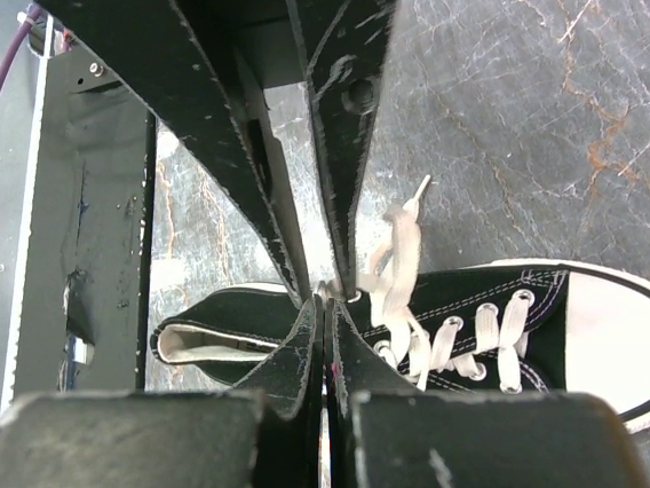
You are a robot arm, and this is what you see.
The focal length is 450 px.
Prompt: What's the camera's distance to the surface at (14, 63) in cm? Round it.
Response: 43

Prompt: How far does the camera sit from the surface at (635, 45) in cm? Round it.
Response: 25

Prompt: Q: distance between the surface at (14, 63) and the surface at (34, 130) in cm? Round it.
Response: 9

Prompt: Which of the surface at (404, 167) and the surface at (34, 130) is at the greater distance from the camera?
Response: surface at (34, 130)

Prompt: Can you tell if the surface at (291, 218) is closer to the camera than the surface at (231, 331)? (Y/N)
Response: Y.

